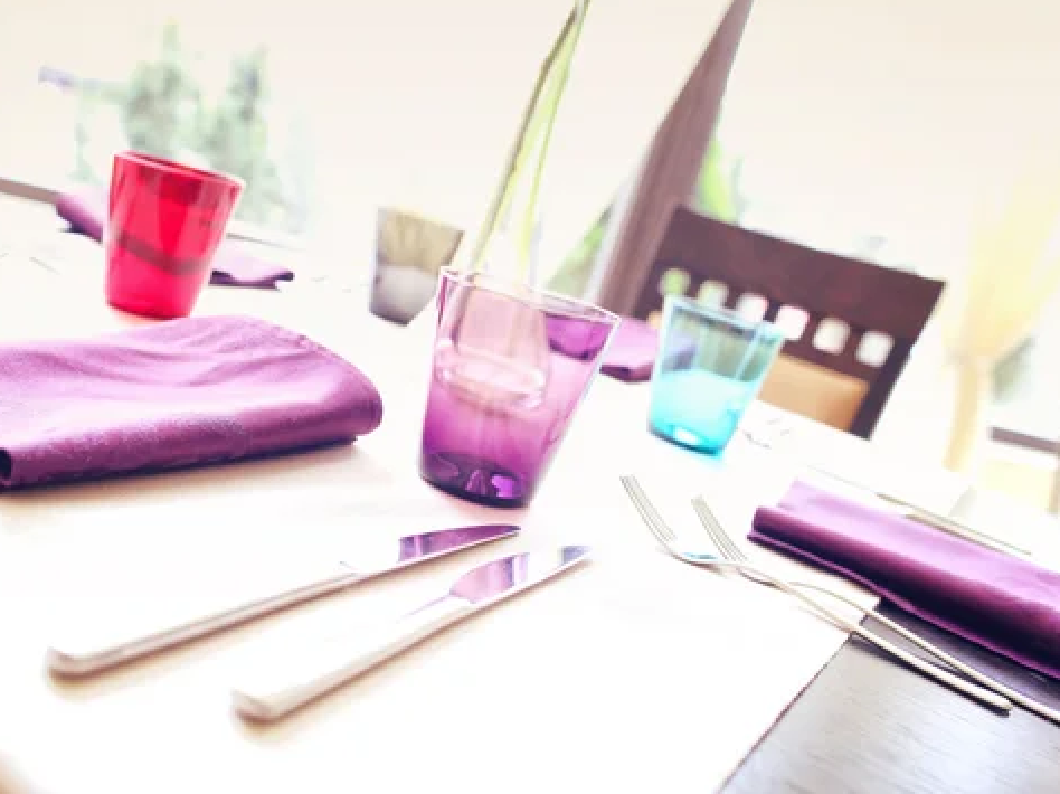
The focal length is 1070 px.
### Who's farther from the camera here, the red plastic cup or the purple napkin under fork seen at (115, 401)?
the red plastic cup

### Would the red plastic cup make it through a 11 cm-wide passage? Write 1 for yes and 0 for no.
1

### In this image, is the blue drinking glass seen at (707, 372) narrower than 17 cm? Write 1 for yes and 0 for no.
1

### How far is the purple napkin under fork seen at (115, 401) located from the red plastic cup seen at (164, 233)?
17.4 cm

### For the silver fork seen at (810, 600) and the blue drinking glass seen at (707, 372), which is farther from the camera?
the blue drinking glass

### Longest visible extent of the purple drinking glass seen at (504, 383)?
8.9 cm

